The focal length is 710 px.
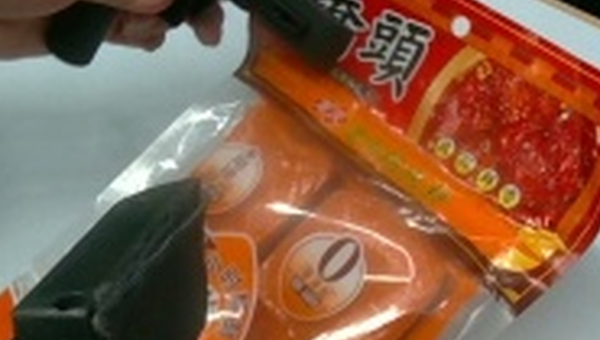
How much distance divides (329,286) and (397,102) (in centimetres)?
8.4

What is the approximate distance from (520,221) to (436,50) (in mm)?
78

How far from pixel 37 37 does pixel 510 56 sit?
0.761ft

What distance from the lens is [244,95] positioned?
1.046ft

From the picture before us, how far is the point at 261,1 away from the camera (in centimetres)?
30.8

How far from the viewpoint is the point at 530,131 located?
0.259 meters

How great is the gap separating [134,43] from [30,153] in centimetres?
11.4

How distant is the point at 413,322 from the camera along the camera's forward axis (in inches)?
9.64

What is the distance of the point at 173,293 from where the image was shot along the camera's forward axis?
88 mm

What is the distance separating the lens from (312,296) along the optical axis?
10.18 inches

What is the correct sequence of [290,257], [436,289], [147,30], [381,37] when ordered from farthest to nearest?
[147,30] → [381,37] → [290,257] → [436,289]

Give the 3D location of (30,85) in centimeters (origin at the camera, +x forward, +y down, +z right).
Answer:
(49.7, -5.7, -18.1)

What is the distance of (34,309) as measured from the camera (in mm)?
70

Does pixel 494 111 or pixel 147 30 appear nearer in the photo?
pixel 494 111

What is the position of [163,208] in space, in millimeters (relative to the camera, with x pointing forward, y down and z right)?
(92, 5, -17)

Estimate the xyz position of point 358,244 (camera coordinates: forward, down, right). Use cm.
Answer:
(26.5, 2.8, 2.3)

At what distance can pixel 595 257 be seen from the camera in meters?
0.341

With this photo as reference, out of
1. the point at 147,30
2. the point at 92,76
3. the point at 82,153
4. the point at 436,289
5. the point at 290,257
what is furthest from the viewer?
the point at 92,76

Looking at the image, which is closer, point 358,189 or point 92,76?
point 358,189

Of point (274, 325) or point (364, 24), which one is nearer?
point (274, 325)

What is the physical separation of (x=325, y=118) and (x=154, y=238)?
21.9cm

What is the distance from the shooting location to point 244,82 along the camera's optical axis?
0.323m
